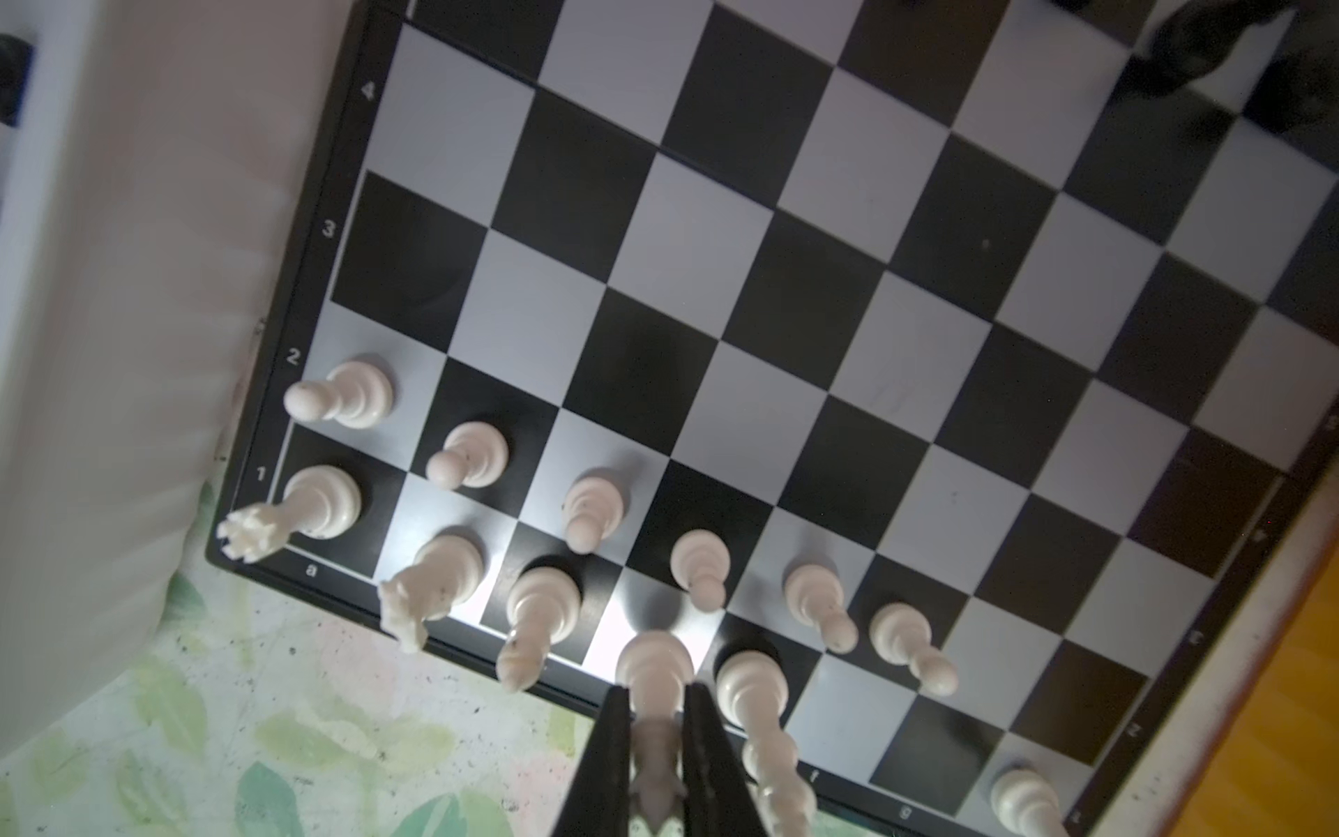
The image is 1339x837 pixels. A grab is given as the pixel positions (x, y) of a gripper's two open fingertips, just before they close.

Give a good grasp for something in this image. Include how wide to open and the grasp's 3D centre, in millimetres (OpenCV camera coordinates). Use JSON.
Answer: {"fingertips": [[375, 599], [507, 534]], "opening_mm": 40, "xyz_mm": [-57, 31, 123]}

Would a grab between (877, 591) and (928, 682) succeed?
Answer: Yes

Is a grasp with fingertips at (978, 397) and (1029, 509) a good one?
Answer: No

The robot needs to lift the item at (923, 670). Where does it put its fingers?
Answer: [[854, 661], [950, 610]]

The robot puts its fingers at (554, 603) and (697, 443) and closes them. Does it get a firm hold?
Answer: No

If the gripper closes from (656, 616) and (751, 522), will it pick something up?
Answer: Yes

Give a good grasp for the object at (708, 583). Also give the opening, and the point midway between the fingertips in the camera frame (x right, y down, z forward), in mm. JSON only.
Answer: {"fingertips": [[635, 574], [764, 541]], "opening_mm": 36, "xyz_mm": [11, 29, 126]}

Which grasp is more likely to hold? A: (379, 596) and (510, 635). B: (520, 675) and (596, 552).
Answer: B

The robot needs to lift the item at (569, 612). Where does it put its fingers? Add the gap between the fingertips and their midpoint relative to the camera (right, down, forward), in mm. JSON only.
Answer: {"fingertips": [[501, 634], [583, 582]], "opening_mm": 26, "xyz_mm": [-30, 41, 125]}

